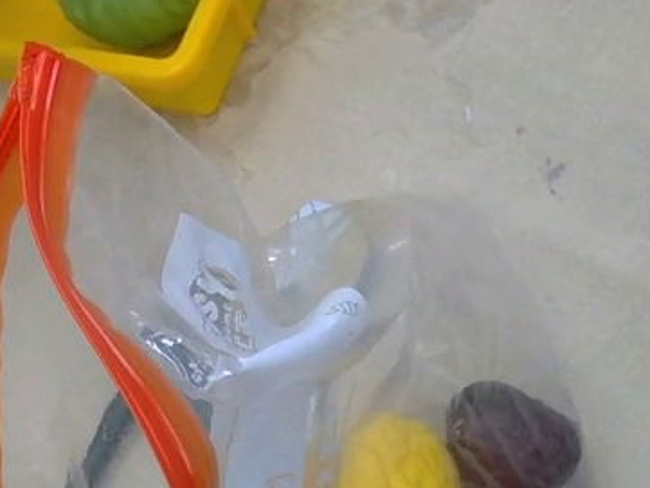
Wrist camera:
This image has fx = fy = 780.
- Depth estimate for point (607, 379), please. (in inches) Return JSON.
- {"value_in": 13.6}
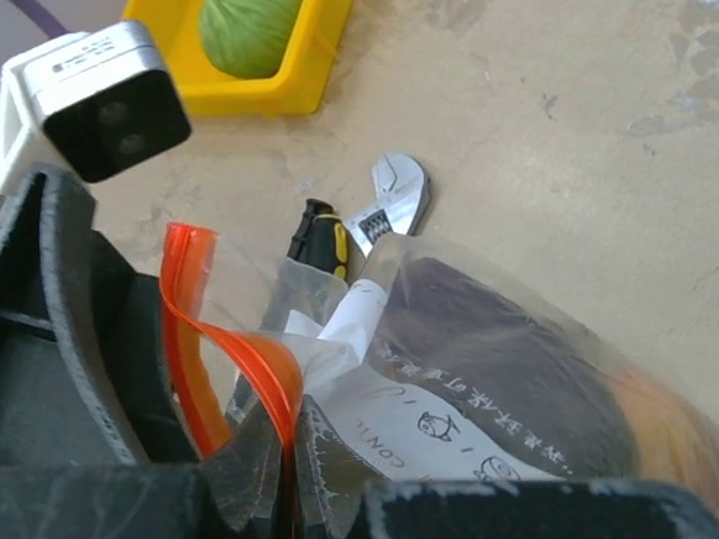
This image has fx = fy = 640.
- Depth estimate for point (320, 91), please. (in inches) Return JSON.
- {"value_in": 20.2}
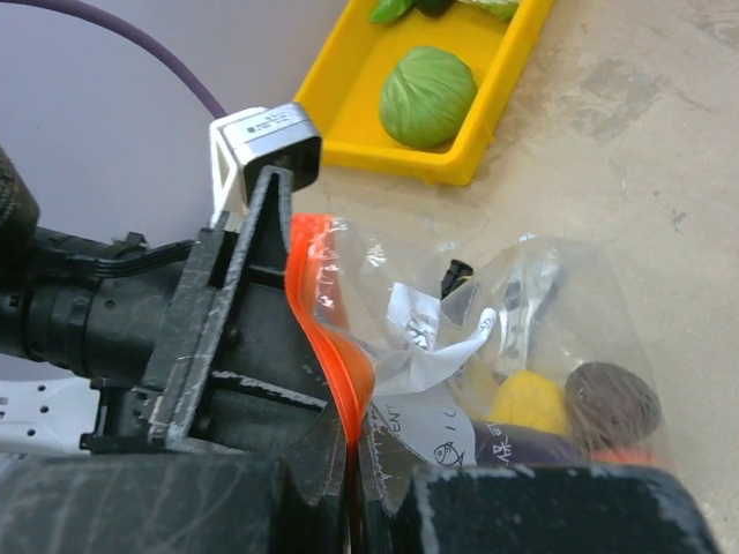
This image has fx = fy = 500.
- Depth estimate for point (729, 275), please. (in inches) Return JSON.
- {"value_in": 14.3}
